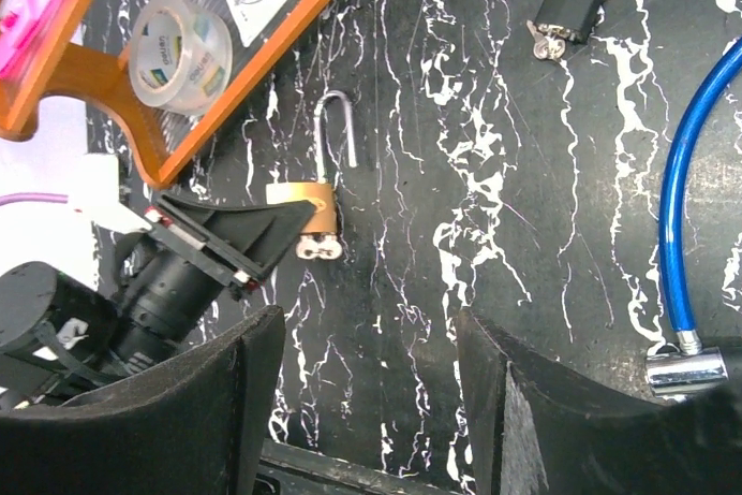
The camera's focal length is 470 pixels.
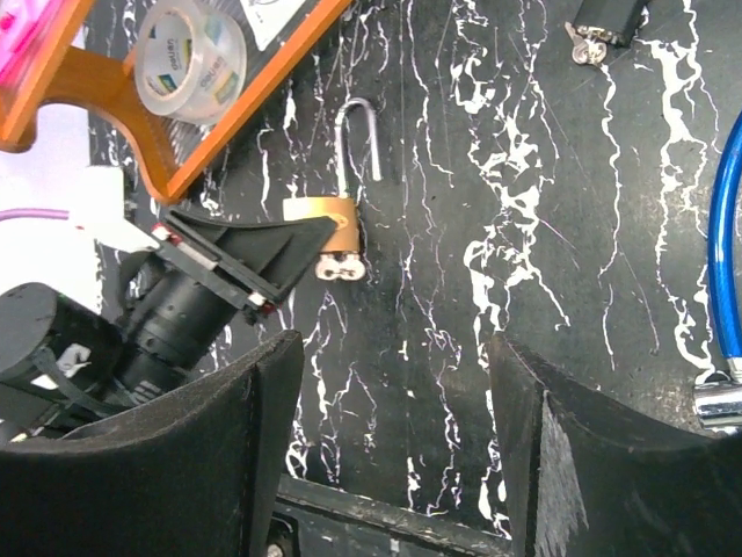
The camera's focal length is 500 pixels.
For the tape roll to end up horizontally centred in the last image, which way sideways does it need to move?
right
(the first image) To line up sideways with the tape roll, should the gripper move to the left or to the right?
left
